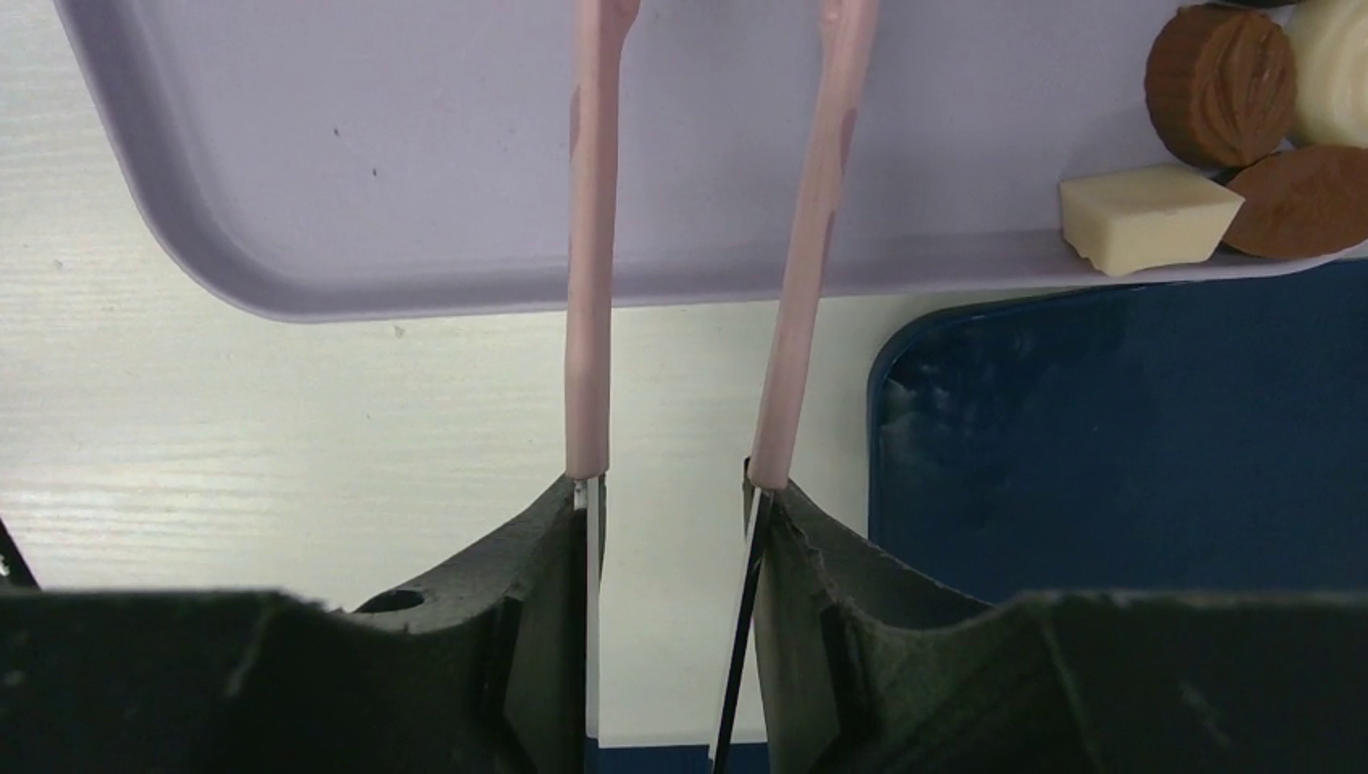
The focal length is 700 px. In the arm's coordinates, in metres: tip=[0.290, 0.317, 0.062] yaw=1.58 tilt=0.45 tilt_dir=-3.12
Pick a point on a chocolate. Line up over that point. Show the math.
Chocolate: pixel (1223, 63)
Going straight down, the gripper lands at: (676, 370)
Error right in the image ≈ 0.115 m
Error up in the image ≈ 0.078 m
Image right, in the arm's axes = (cos(yaw), sin(yaw)) = (cos(1.58), sin(1.58)) = (-0.009, 1.000)
Image up, in the arm's axes = (-sin(yaw), cos(yaw)) = (-1.000, -0.009)
Move = error right · image right + error up · image up = 0.115 · (-0.009, 1.000) + 0.078 · (-1.000, -0.009) = (-0.079, 0.114) m
Goal = tip + move = (0.290, 0.317) + (-0.079, 0.114) = (0.211, 0.431) m
Length of the move = √((-0.079)² + 0.114²) = 0.139 m
Lined up already (within 0.02 m)? 0.139 ≥ 0.02, so no
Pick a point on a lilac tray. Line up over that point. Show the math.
Lilac tray: pixel (339, 129)
Going straight down, the gripper lands at: (676, 370)
Error right in the image ≈ -0.082 m
Error up in the image ≈ 0.065 m
Image right, in the arm's axes = (cos(yaw), sin(yaw)) = (cos(1.58), sin(1.58)) = (-0.009, 1.000)
Image up, in the arm's axes = (-sin(yaw), cos(yaw)) = (-1.000, -0.009)
Move = error right · image right + error up · image up = -0.082 · (-0.009, 1.000) + 0.065 · (-1.000, -0.009) = (-0.064, -0.083) m
Goal = tip + move = (0.290, 0.317) + (-0.064, -0.083) = (0.226, 0.234) m
Length of the move = √((-0.064)² + (-0.083)²) = 0.105 m
Lined up already (within 0.02 m)? 0.105 ≥ 0.02, so no
